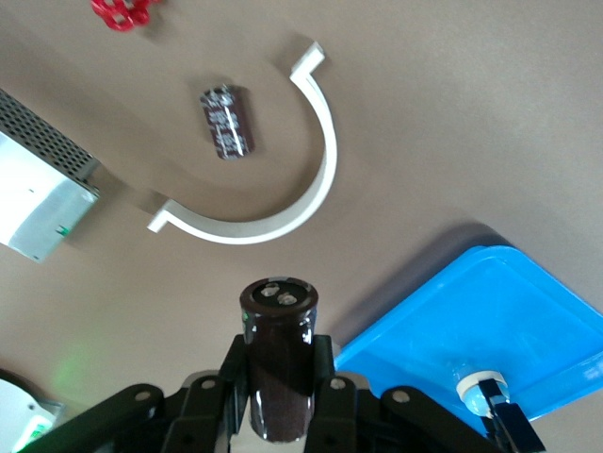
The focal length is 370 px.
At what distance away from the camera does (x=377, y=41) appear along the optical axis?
25.3 cm

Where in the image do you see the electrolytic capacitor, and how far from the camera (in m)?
(278, 359), 0.131 m

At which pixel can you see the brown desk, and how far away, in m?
(452,113), 0.284 m

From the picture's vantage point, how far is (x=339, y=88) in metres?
0.27

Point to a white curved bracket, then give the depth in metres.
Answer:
[316,184], 0.303 metres

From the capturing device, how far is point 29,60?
253mm

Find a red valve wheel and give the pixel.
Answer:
[121,10]

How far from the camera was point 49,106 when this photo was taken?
0.27m

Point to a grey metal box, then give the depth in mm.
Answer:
(43, 202), 276 mm

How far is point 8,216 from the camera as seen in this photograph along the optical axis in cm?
28.2

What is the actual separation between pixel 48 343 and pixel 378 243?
0.40m

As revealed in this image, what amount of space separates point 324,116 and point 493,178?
0.17 m

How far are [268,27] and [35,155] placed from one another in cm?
18.5

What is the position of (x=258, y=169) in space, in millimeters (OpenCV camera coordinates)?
(-39, -51, 308)

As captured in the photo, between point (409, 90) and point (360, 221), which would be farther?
point (360, 221)

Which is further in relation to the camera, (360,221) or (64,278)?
(64,278)

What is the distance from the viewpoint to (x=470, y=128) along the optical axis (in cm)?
29.2

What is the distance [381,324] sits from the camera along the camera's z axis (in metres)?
0.38

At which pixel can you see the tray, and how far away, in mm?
(528, 311), 417 mm

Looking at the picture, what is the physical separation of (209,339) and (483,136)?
359mm

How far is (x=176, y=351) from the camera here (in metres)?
0.45

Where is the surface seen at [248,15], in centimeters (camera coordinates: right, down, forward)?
(-3.7, -14.3, 24.1)

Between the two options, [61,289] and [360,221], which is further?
[61,289]
